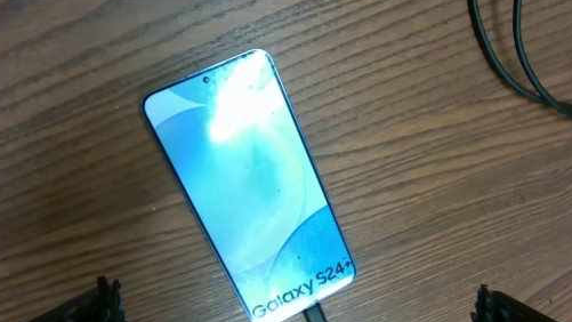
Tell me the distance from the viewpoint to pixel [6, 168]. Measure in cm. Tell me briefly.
The range from the camera to pixel [6, 168] is 19.2 centimetres.
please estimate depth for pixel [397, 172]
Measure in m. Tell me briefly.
Relative to the camera, pixel [397, 172] sits at a depth of 0.245 metres.
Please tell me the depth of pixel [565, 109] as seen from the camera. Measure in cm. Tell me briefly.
The depth of pixel [565, 109] is 26.1 centimetres.
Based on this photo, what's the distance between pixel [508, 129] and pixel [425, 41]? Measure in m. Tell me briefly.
Measured in 3D, the distance from pixel [508, 129] to pixel [425, 41] is 0.094 metres.
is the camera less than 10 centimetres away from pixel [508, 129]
nope
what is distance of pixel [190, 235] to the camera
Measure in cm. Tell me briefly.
Pixel [190, 235] lies at roughly 21.8 centimetres from the camera.
